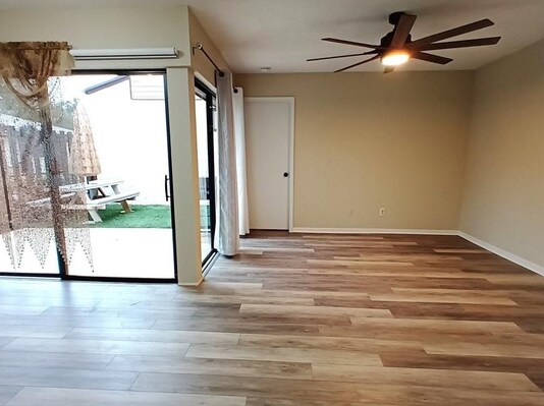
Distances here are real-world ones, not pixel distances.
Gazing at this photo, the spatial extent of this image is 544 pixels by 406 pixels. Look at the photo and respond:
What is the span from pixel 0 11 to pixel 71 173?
1509 millimetres

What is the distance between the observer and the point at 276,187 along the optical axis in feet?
16.5

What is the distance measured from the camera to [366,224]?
16.3 ft

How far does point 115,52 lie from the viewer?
256cm

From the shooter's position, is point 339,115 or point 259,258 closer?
point 259,258

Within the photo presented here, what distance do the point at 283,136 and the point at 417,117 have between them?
2101 mm

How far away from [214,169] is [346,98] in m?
2.42

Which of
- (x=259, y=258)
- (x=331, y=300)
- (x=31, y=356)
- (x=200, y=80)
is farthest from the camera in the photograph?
(x=259, y=258)

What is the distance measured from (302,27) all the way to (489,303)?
10.2ft

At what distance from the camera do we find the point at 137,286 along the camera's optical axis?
289 centimetres

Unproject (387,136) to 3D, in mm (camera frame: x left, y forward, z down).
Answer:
(-1832, 4715, -1043)

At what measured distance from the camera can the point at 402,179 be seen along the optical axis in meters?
4.80

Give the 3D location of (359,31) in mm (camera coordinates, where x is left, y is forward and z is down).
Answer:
(-905, 3120, -1784)

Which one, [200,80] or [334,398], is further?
[200,80]

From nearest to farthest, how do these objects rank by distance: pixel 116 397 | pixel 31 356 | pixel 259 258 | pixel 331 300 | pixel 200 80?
pixel 116 397 < pixel 31 356 < pixel 331 300 < pixel 200 80 < pixel 259 258

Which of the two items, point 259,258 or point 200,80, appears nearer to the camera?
point 200,80

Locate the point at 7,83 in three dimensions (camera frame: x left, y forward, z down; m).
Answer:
(2.26, 2.53, -1.02)

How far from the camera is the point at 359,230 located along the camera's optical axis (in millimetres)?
4965

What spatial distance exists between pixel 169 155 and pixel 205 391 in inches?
78.5

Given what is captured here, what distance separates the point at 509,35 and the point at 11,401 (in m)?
5.12

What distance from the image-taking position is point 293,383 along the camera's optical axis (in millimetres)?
1643

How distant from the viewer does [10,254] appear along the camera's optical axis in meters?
2.83

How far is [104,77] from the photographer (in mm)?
2769
